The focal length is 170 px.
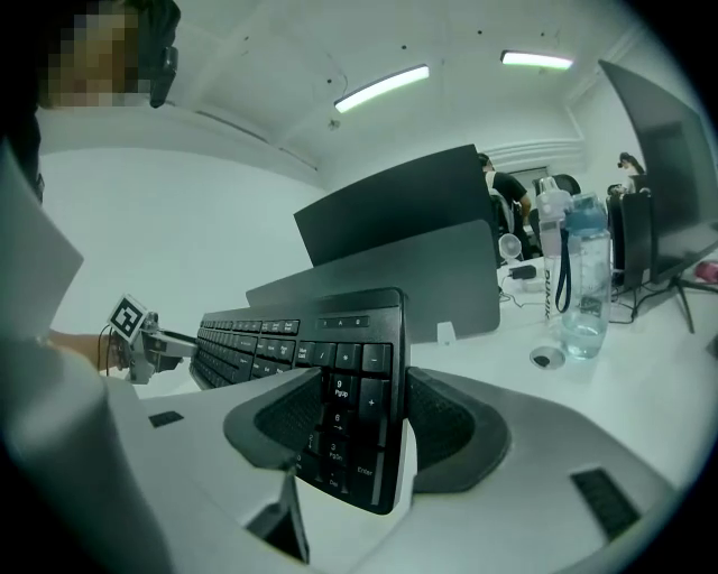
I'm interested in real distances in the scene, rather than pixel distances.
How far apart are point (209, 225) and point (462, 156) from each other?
1743 millimetres

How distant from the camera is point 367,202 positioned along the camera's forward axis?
0.48 m

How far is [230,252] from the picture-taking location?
1.27 meters

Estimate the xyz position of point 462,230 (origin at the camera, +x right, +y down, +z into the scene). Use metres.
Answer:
(0.197, -0.112, 0.293)

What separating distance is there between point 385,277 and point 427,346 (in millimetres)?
199

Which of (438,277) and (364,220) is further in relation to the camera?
(364,220)

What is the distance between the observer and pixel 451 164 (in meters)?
0.37

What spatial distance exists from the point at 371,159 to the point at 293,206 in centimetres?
172.7

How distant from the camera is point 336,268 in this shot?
0.42 meters

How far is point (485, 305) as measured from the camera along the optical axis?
1.025ft

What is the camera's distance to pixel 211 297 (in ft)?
3.43

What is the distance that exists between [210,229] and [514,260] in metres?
2.16

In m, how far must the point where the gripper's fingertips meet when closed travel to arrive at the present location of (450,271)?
0.30

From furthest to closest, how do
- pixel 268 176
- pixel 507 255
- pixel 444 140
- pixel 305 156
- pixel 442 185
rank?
pixel 305 156 → pixel 444 140 → pixel 268 176 → pixel 507 255 → pixel 442 185

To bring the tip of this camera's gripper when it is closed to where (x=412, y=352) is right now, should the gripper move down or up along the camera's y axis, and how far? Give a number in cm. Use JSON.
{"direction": "down", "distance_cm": 10.2}

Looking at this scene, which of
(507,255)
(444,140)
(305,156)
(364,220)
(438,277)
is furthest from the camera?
(305,156)

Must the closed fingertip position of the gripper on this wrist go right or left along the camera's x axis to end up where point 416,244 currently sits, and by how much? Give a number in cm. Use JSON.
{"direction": "right", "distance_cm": 12.1}

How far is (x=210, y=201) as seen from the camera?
44.48 inches

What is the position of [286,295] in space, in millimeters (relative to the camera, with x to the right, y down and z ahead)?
(-238, 23, 520)

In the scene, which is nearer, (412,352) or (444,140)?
(412,352)

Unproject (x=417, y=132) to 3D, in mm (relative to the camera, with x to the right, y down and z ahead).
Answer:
(967, -2651, 2231)

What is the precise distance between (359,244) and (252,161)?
254.3 centimetres

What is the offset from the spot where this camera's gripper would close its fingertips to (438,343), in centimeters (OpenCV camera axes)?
(19.4, 8.2, 27.7)

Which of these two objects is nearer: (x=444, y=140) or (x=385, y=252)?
(x=385, y=252)

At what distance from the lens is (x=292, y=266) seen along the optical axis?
191.6 centimetres

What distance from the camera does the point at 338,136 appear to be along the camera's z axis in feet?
7.96

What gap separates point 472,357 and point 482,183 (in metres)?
0.45
